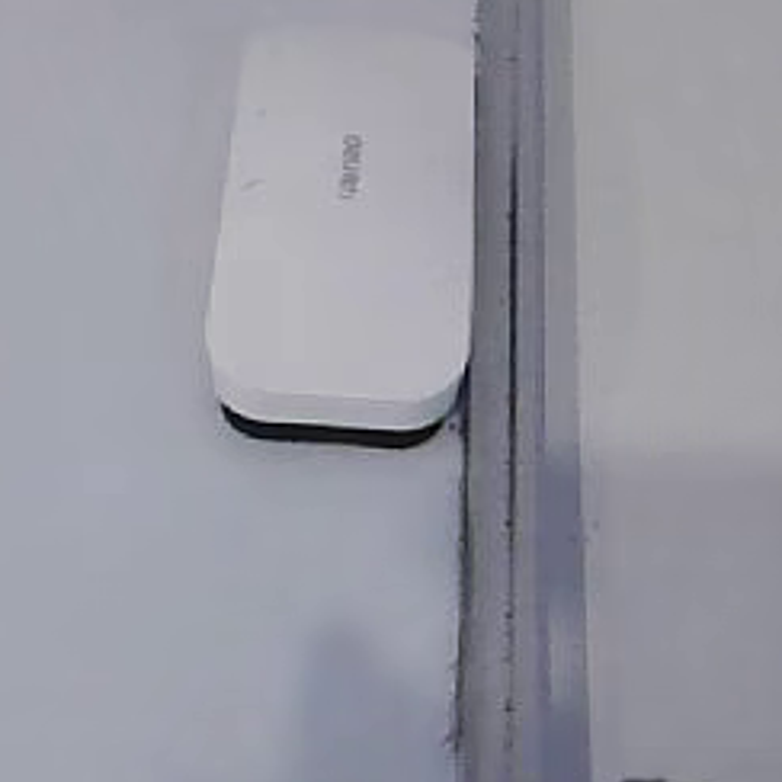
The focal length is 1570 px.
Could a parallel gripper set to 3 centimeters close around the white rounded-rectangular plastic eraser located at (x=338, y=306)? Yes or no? No.
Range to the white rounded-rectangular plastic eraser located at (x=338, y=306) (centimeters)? 37.5 centimeters.
